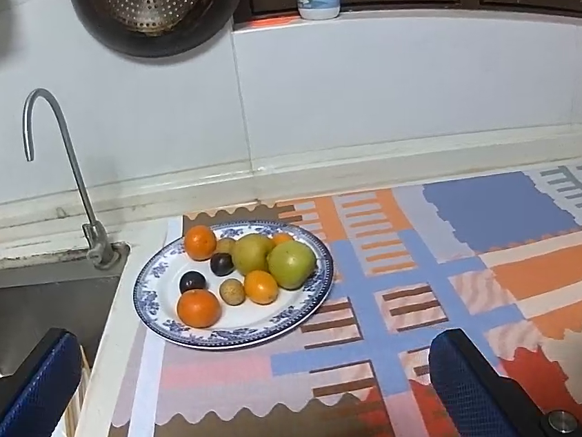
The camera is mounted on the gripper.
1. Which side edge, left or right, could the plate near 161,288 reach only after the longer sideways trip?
Right
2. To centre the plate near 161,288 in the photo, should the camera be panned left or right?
Left
